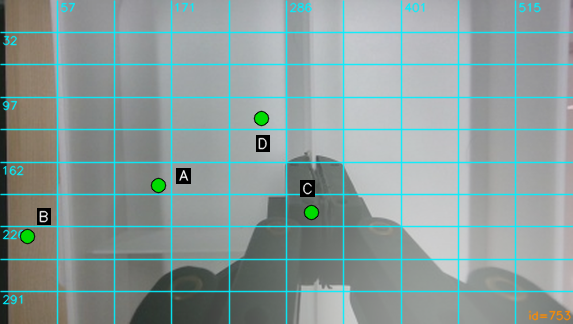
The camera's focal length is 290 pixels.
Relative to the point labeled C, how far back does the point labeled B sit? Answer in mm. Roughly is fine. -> The point labeled B is farther by 137 millimetres.
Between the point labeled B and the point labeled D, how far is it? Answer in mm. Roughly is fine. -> Approximately 202 millimetres.
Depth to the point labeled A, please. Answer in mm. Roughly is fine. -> 200 millimetres, roughly.
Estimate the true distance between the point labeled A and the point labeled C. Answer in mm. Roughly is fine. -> 148 millimetres
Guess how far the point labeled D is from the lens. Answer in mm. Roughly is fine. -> The depth is 201 millimetres.
